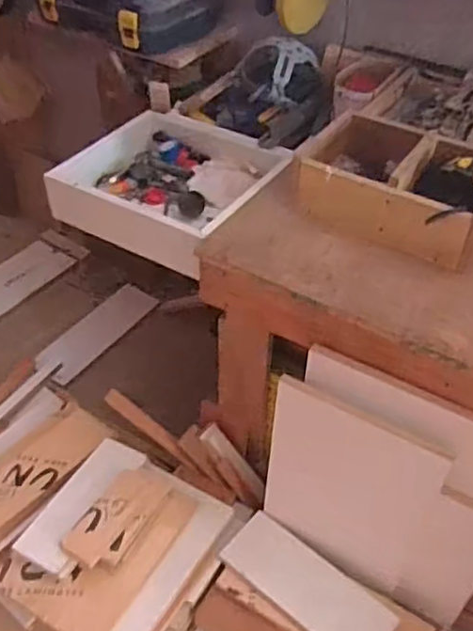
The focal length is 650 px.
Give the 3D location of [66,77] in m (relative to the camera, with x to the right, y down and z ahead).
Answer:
(-0.621, -0.863, 2.393)

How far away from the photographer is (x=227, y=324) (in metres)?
1.28

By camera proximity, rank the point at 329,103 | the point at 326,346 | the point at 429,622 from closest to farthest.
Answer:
the point at 326,346
the point at 429,622
the point at 329,103

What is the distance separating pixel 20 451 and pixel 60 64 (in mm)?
1500

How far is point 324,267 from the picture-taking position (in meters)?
1.14

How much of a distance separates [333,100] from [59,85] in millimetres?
1352

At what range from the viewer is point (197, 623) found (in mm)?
1370

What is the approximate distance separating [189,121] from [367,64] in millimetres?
412

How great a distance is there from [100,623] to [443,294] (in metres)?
0.88

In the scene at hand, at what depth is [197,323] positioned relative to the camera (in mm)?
2154

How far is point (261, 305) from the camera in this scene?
119.2cm

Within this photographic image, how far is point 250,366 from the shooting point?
1330mm

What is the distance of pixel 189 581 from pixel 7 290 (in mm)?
1389

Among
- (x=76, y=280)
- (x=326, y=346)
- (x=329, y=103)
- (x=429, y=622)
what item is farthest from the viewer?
(x=76, y=280)

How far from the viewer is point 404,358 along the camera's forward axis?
3.515ft

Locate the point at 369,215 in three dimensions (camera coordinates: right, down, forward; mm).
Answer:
(232, -173, 1152)

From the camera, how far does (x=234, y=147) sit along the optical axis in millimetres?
1488

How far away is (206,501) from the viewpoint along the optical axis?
1415 mm

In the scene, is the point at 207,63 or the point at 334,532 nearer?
the point at 334,532

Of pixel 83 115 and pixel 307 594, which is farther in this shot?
pixel 83 115

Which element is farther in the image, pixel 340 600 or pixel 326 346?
pixel 340 600

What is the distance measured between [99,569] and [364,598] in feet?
1.81

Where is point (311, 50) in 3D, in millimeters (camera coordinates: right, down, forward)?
(174, -616, 1550)
